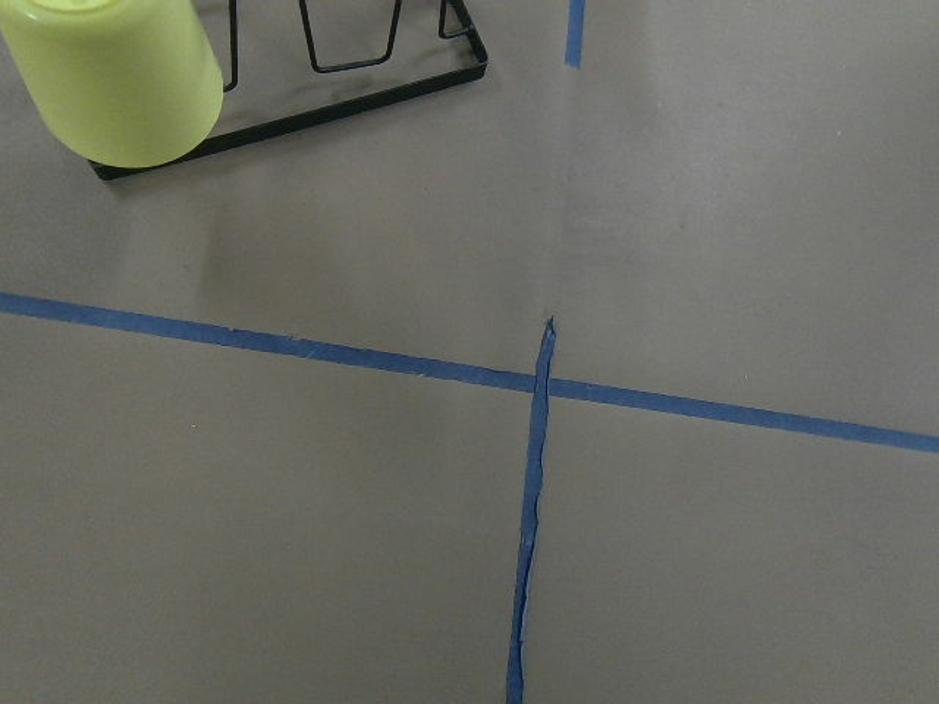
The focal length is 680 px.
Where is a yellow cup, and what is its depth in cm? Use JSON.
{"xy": [122, 74], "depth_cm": 24.0}
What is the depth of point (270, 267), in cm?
36.7
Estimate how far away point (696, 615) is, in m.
0.359
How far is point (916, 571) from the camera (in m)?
0.385
